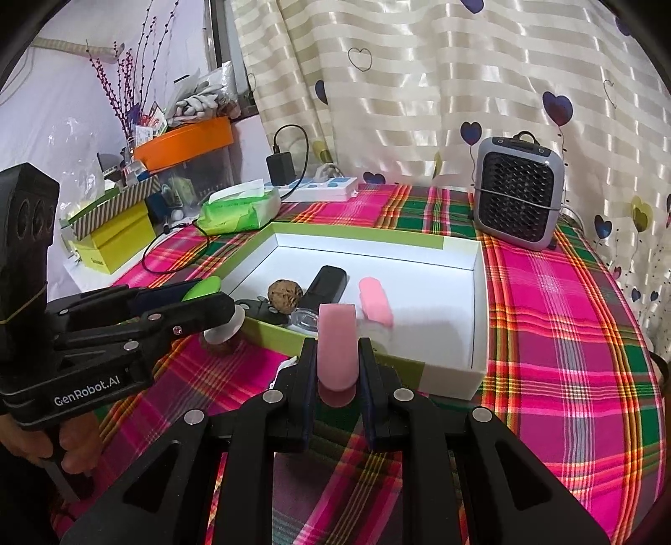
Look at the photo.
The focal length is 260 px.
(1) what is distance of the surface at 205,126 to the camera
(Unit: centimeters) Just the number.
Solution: 45.2
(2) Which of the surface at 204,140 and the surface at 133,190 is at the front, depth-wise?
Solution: surface at 133,190
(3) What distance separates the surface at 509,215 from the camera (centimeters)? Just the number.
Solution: 25.8
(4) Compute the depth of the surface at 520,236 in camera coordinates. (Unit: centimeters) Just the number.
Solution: 25.6
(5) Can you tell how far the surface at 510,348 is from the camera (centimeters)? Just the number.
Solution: 16.2
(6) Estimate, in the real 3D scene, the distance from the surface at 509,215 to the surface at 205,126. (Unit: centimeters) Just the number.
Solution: 60.3
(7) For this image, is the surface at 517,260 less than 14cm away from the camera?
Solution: no
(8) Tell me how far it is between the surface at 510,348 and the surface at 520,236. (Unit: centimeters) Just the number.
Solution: 17.2
